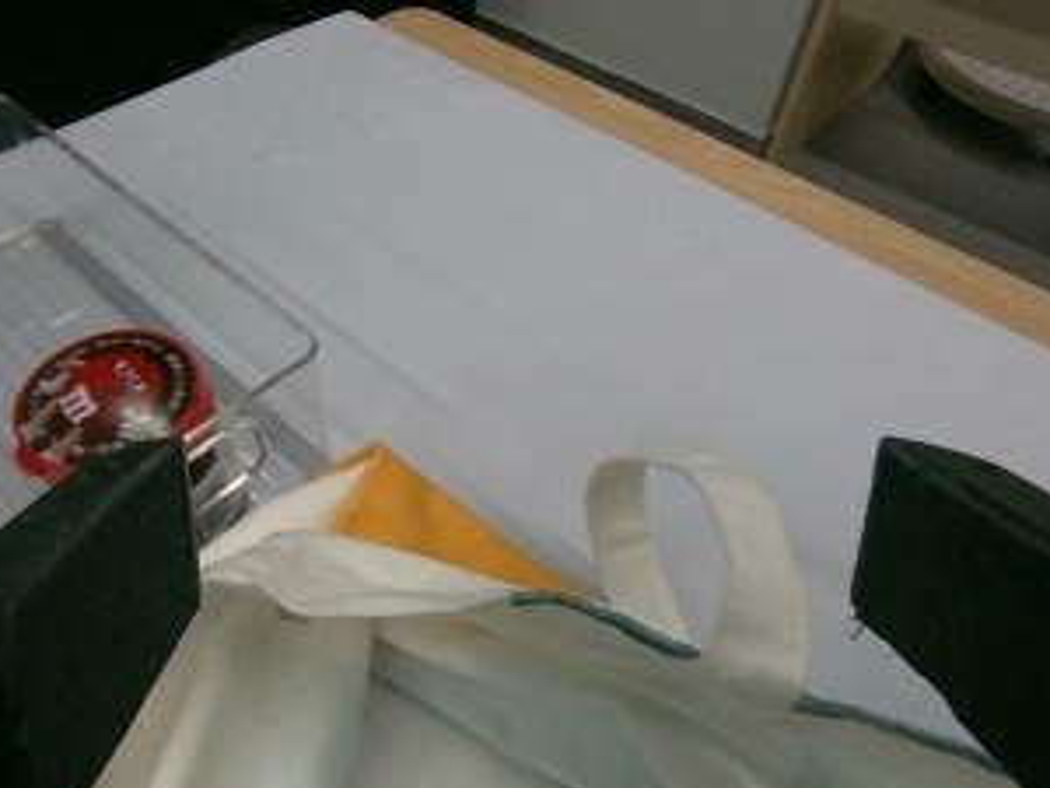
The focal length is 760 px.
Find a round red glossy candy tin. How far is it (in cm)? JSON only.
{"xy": [120, 394], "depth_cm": 25.8}
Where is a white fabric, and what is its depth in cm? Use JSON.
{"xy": [519, 688], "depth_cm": 22.5}
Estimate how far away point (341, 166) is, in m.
0.485
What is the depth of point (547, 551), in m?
0.317
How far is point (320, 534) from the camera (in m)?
0.210
